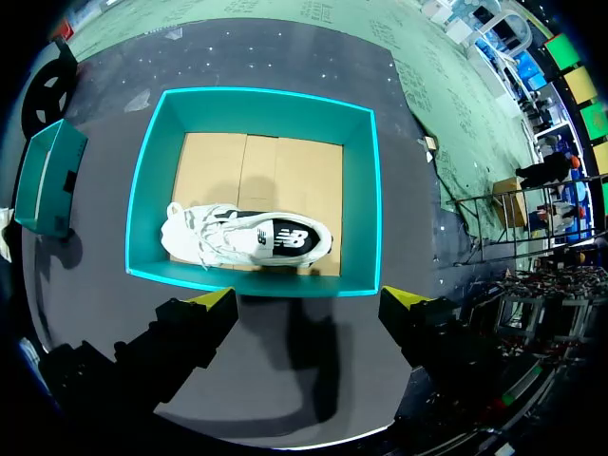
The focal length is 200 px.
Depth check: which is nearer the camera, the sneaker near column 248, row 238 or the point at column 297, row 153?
the sneaker near column 248, row 238
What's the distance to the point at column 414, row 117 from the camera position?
152.4 centimetres
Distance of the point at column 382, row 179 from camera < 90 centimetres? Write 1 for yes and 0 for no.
1
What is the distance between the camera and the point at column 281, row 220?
32.1 centimetres
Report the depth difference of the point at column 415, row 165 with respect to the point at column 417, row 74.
-121.7 centimetres
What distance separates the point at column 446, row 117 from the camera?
168.5 centimetres
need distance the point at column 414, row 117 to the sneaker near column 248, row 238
191.7 centimetres
